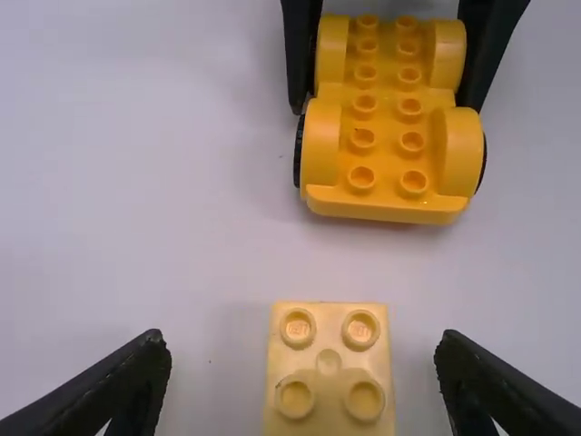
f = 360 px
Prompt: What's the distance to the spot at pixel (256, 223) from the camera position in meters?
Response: 0.132m

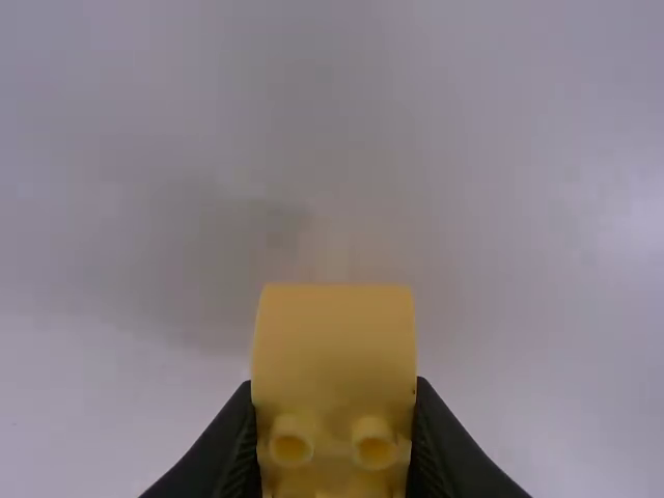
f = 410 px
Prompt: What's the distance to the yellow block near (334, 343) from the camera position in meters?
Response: 0.079m

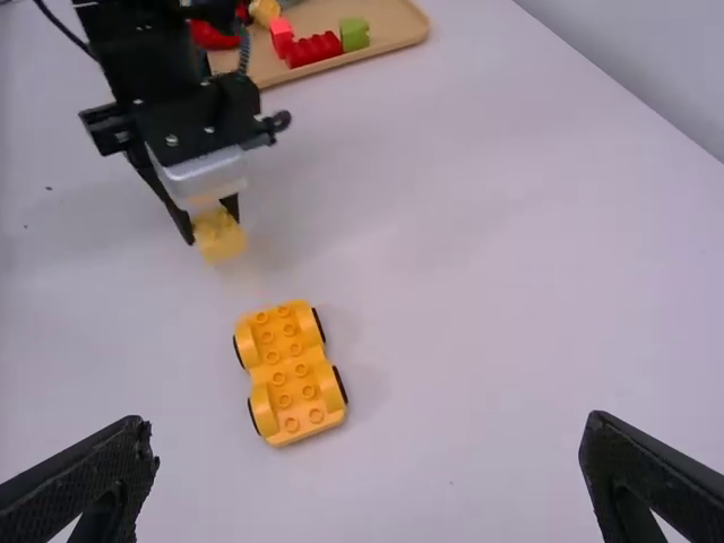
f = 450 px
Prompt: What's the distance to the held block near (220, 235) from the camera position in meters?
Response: 0.317m

